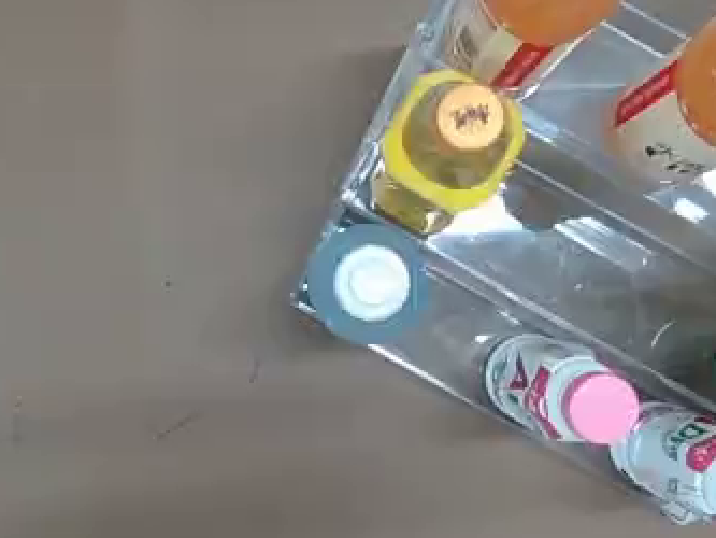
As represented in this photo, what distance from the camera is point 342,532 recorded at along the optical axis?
0.647 metres

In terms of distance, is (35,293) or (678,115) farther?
(35,293)

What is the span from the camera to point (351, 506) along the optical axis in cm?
64.8

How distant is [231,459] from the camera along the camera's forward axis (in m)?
0.647

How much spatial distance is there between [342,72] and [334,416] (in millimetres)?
269

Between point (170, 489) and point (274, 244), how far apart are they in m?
0.211

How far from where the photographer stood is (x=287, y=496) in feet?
2.123

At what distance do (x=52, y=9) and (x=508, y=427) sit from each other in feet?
1.599

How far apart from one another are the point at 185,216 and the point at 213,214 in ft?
0.073

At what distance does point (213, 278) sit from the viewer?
2.140ft

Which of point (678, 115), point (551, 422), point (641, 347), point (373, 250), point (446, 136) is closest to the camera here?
point (446, 136)

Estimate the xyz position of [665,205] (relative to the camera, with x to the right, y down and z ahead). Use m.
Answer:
(0.173, -0.035, 0.479)

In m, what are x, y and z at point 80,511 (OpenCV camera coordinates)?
(-0.221, 0.193, 0.643)

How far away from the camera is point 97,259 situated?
2.135ft

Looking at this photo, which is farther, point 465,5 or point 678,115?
point 465,5

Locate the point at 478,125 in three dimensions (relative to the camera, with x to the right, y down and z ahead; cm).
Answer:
(5.0, -5.9, 35.3)

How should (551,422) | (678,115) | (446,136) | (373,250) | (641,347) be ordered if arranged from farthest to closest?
(641,347) → (551,422) → (373,250) → (678,115) → (446,136)

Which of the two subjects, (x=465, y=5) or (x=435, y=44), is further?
(x=435, y=44)

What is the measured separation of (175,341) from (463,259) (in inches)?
9.15

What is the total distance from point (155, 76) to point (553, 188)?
12.49 inches

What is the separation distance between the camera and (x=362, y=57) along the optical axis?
660 millimetres

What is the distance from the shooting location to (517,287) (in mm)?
626

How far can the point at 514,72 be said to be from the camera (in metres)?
0.418
